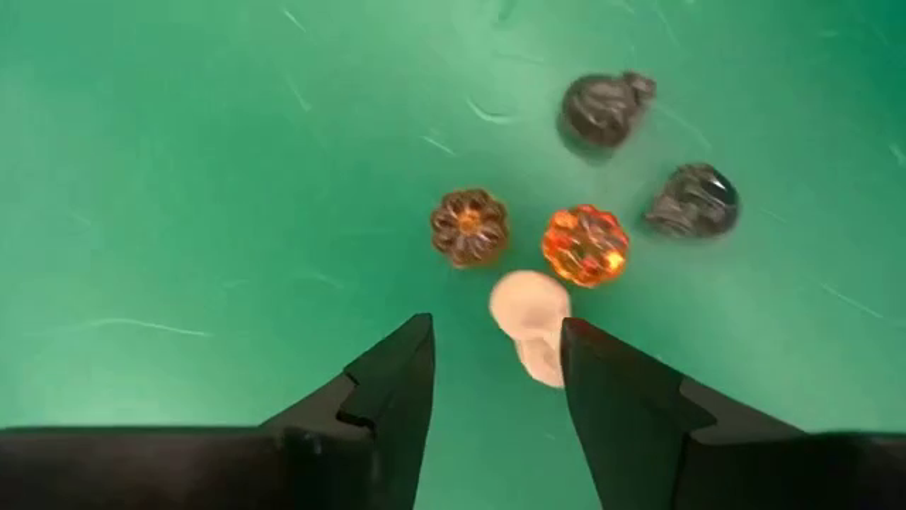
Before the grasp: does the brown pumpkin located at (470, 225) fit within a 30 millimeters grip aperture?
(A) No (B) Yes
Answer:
(B)
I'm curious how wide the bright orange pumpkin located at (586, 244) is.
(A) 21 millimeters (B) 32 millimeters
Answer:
(A)
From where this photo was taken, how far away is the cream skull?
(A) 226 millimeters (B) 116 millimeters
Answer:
(B)
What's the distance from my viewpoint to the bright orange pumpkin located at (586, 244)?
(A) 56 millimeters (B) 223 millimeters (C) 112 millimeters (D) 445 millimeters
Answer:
(C)
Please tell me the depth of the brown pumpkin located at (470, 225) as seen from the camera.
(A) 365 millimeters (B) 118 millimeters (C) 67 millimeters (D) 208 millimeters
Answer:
(B)
